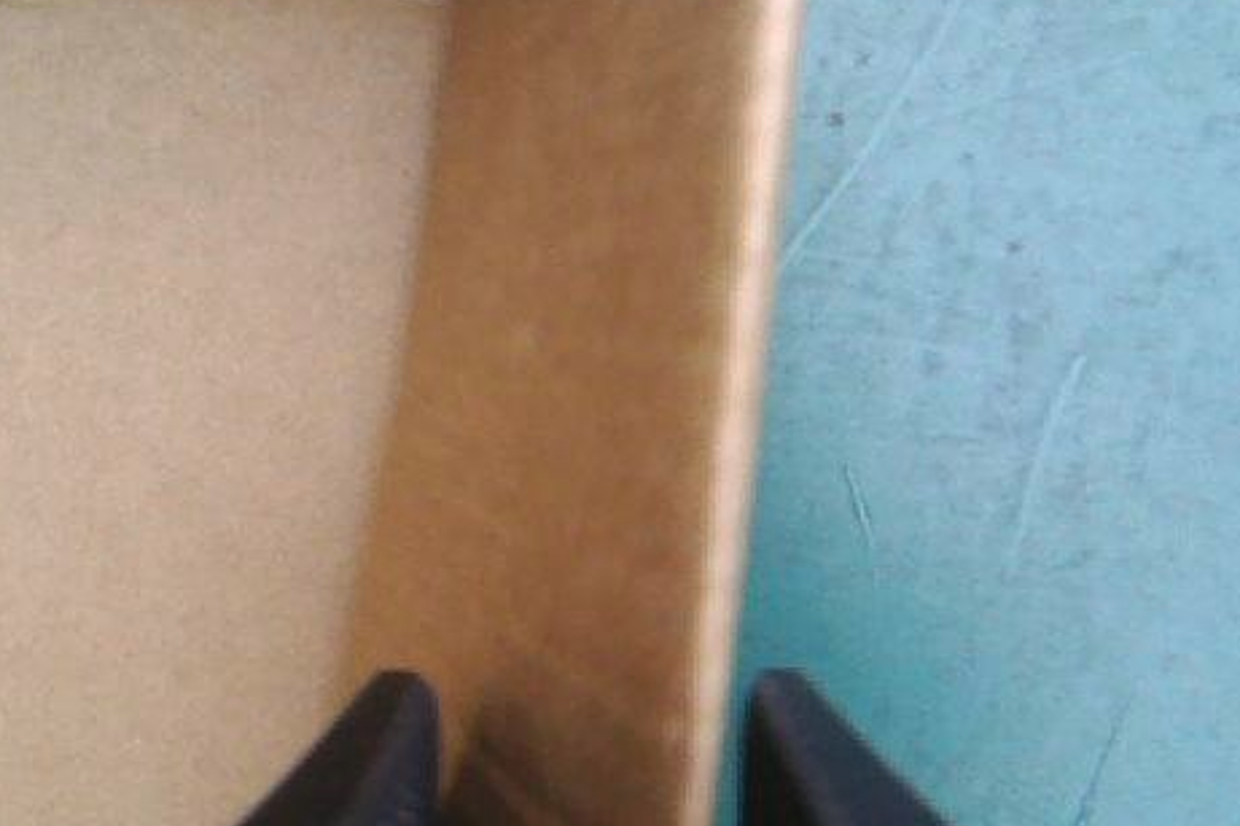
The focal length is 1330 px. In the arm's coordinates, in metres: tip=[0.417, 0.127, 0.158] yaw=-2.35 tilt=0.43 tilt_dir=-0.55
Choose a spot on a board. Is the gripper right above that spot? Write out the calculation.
Board: pixel (1136, 375)
Spot straight below the gripper: (623, 665)
Gap right in the picture ~ 0.071 m
Gap up in the picture ~ 0.043 m
Picture right, in the arm's axes = (cos(yaw), sin(yaw)) = (cos(-2.35), sin(-2.35)) = (-0.703, -0.711)
Picture up, in the arm's axes = (-sin(yaw), cos(yaw)) = (0.711, -0.703)
Move = gap right * picture right + gap up * picture up = 0.071 * (-0.703, -0.711) + 0.043 * (0.711, -0.703) = (-0.019, -0.081) m
Goal = tip + move = (0.417, 0.127) + (-0.019, -0.081) = (0.398, 0.046) m
Length of the move = sqrt((-0.019)**2 + (-0.081)**2) = 0.083 m
Lined up (within 0.02 m)? 0.083 >= 0.02, so no
